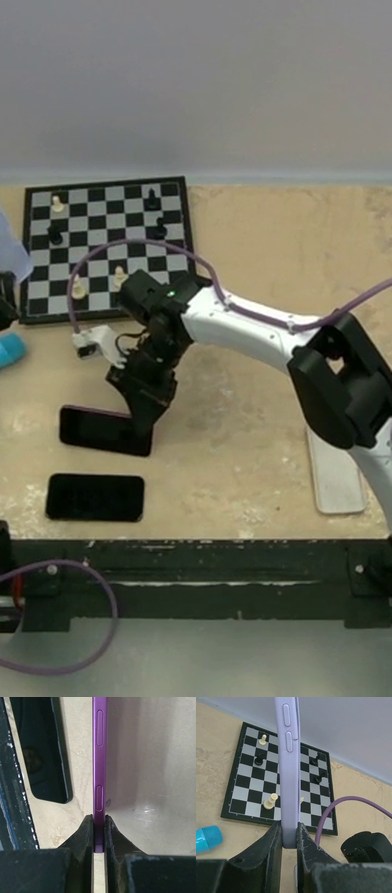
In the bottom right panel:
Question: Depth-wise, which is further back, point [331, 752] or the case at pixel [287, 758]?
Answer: Point [331, 752] is deeper.

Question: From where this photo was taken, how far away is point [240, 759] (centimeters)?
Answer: Depth: 47.5 cm.

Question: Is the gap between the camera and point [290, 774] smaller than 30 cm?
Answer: yes

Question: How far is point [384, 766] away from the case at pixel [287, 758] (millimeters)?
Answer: It's about 726 mm.

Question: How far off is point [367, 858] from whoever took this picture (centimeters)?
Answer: Somewhere near 24.6 cm.

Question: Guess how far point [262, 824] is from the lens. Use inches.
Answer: 17.3 in.

